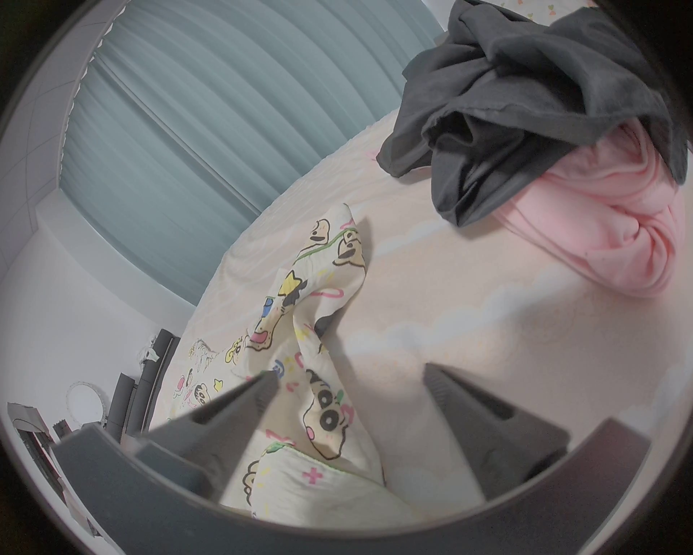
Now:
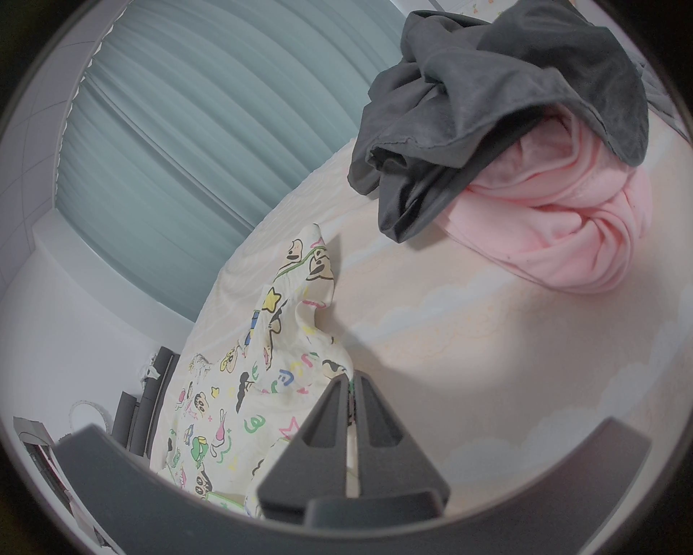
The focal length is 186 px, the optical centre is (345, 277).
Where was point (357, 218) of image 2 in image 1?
[389, 202]
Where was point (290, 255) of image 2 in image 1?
[314, 236]
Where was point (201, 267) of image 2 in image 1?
[205, 251]
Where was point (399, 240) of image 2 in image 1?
[459, 224]
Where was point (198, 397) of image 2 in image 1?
[199, 388]
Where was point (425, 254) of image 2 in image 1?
[479, 246]
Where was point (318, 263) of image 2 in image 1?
[349, 247]
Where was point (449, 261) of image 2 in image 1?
[511, 254]
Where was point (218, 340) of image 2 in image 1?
[221, 327]
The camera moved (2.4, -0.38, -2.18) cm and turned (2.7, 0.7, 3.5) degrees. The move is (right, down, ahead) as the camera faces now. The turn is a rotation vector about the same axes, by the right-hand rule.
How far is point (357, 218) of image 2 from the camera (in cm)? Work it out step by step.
Match in image 1: (389, 202)
Lens distortion: small
Without the rotation = (389, 202) rotated by (-2.7, -0.7, -3.5) degrees = (382, 210)
Parallax in x = 382 − 357 = 25 px
Pixels from centre = 382 − 345 = 37 px
Depth = (focal length × move right − pixels from centre × move ahead) ÷ parallax = (186 × 2.4 − 37 × (-2.18)) ÷ 25 = (446.4 − (-80.66)) ÷ 25 = 527.06 ÷ 25 = 21.1 cm
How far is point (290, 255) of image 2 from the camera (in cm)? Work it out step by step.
Match in image 1: (314, 236)
Lens distortion: small
Without the rotation = (314, 236) rotated by (-2.7, -0.7, -3.5) degrees = (310, 247)
Parallax in x = 310 − 290 = 20 px
Pixels from centre = 310 − 345 = -35 px
Depth = (focal length × move right − pixels from centre × move ahead) ÷ parallax = (186 × 2.4 − (-35) × (-2.18)) ÷ 20 = (446.4 − 76.3) ÷ 20 = 370.1 ÷ 20 = 18.5 cm
